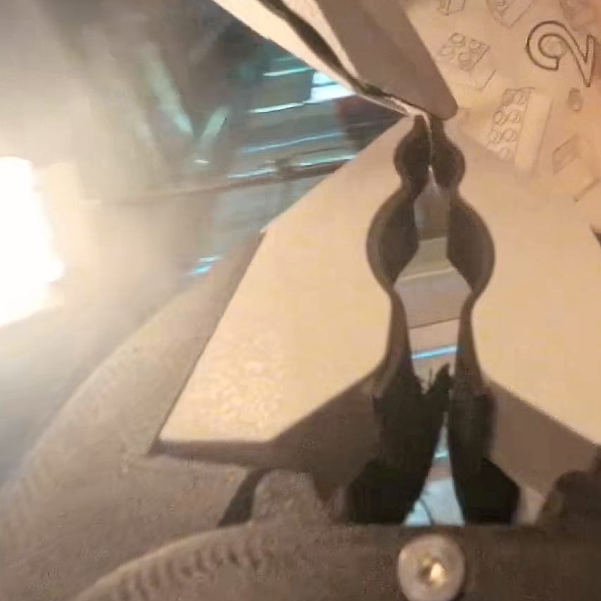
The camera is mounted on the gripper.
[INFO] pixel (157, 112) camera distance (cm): 459
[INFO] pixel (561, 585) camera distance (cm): 5
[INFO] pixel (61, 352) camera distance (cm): 346
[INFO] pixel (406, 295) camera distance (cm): 364
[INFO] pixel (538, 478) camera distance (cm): 7
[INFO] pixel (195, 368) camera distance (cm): 8
